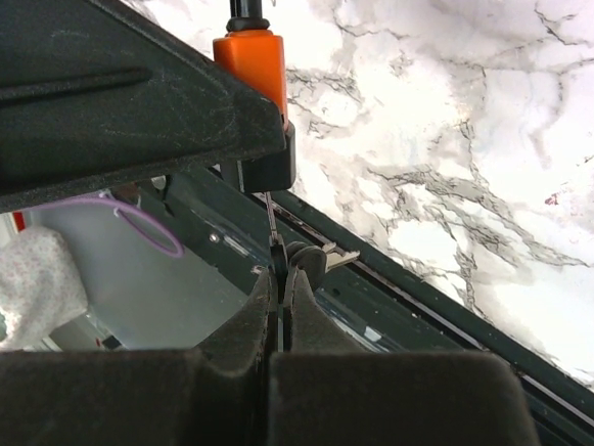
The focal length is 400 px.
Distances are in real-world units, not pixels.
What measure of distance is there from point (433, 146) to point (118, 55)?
23.1 cm

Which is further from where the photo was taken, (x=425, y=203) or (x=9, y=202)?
(x=425, y=203)

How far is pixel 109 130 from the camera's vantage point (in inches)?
3.75

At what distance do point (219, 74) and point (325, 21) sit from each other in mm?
224

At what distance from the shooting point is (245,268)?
455 mm

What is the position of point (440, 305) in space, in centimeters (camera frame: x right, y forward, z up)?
(11.8, 32.8, -6.8)

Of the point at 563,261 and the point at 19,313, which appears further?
the point at 19,313

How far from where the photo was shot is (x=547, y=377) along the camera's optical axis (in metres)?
0.30

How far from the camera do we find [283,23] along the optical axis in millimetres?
307

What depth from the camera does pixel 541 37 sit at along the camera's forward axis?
21.7cm

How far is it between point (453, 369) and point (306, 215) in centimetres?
34.6

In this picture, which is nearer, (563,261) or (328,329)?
(328,329)

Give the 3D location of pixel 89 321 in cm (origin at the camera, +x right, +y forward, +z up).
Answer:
(-44.1, 85.4, -21.0)

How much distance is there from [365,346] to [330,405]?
1.237 ft

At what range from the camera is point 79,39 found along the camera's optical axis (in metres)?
0.09

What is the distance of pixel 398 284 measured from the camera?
346 millimetres

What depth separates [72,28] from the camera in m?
0.09
